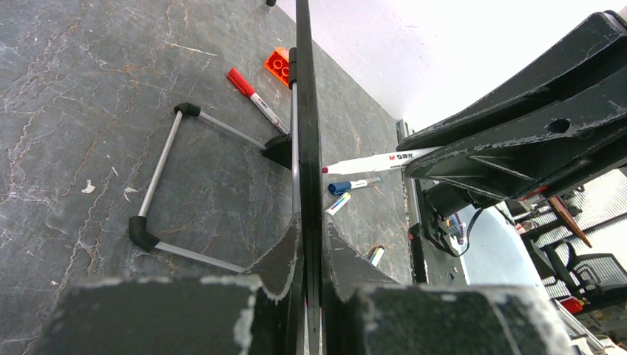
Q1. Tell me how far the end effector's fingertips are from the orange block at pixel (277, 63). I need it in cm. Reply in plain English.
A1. About 38.5 cm from the orange block at pixel (277, 63).

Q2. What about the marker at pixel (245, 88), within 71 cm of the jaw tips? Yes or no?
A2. yes

